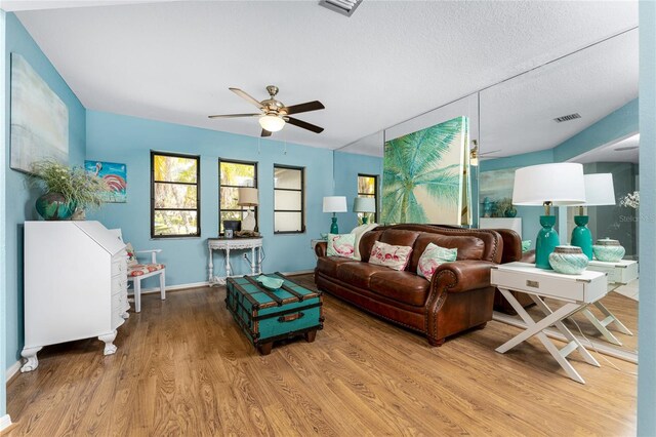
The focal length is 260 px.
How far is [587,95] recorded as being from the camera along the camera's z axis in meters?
2.58

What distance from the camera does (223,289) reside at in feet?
13.5

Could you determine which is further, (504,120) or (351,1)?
(504,120)

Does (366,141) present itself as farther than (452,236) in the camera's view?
Yes

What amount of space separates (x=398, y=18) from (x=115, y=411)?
10.4ft

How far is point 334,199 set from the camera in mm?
4805

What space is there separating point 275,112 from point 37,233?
218 cm

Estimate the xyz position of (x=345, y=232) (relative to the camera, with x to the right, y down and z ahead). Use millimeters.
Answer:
(392, 302, 5637)

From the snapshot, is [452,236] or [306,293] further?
[452,236]

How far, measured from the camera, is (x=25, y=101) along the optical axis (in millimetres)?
1955

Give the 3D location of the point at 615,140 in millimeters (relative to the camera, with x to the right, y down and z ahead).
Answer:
(2485, -678, 2230)

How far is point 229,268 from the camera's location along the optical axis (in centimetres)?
418

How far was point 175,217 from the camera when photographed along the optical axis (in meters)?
4.21

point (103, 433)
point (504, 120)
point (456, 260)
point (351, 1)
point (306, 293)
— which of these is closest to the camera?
point (103, 433)

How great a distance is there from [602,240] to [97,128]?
19.6 ft

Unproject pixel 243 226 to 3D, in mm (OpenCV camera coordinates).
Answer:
(-1459, 133, 4453)

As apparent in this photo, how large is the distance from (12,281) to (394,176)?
424 centimetres

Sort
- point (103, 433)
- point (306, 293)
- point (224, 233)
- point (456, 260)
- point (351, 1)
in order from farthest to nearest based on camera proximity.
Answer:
point (224, 233) > point (456, 260) > point (306, 293) > point (351, 1) > point (103, 433)

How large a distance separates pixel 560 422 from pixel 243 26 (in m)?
3.31

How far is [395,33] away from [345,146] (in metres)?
3.26

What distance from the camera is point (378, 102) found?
3.39 metres

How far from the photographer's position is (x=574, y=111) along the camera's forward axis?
2.68 meters

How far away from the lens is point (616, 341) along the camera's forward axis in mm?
2150
